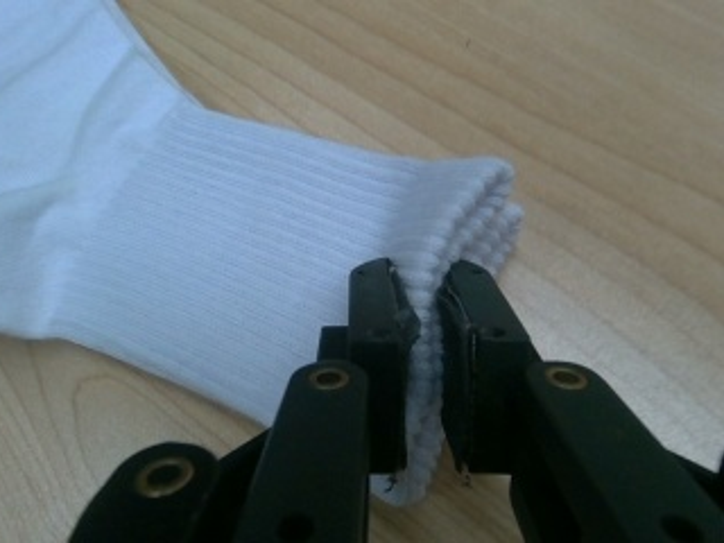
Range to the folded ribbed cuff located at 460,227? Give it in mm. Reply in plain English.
97 mm, roughly.

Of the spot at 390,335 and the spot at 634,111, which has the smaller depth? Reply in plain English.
The spot at 390,335 is in front.

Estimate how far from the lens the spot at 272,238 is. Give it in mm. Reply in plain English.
About 116 mm.

